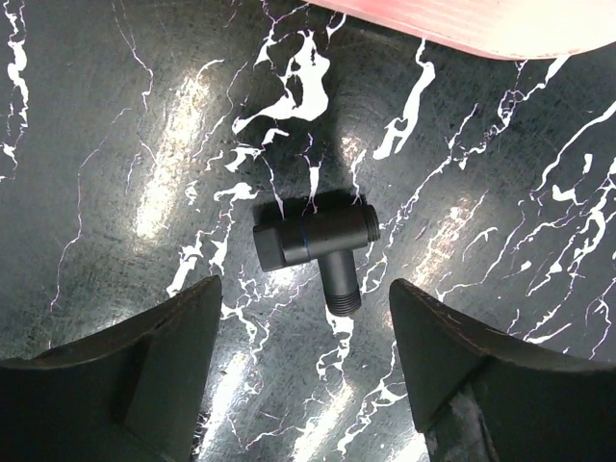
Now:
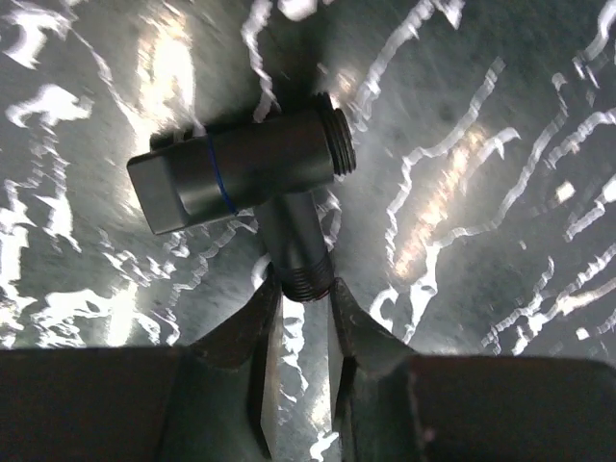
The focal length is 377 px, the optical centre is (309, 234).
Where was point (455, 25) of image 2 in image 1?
[463, 168]
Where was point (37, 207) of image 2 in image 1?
[208, 246]
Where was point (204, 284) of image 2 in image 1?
[293, 303]
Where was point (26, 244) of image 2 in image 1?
[193, 268]
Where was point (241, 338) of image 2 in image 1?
on the gripper
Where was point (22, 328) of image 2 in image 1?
hidden
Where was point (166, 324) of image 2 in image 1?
[262, 329]
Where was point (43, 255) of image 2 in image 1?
[201, 275]
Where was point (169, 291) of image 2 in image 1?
[270, 306]
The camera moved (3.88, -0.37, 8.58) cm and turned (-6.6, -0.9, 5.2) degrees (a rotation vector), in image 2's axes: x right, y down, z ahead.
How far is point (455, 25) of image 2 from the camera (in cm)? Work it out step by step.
In image 1: (463, 168)
Lens distortion: small
With the camera's turn undone = (463, 168) rotated by (6.6, 0.9, -5.2) degrees = (466, 107)
Shift in y = 107 − 25 = 82 px
Pixels from centre = 107 − 234 = -127 px
Depth = (focal length × move down − pixels from centre × move ahead) ÷ shift = (377 × (-0.37) − (-127) × 8.58) ÷ 82 = (-139.49 − (-1089.66)) ÷ 82 = 950.17 ÷ 82 = 11.6 cm
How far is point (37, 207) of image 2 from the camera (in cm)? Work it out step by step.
In image 1: (208, 246)
Lens distortion: small
With the camera's turn undone = (208, 246) rotated by (6.6, 0.9, -5.2) degrees = (214, 211)
Shift in x = 214 − 37 = 177 px
Pixels from centre = 214 − 309 = -95 px
Depth = (focal length × move right − pixels from centre × move ahead) ÷ shift = (377 × 3.88 − (-95) × 8.58) ÷ 177 = (1462.76 − (-815.1)) ÷ 177 = 2277.86 ÷ 177 = 12.9 cm
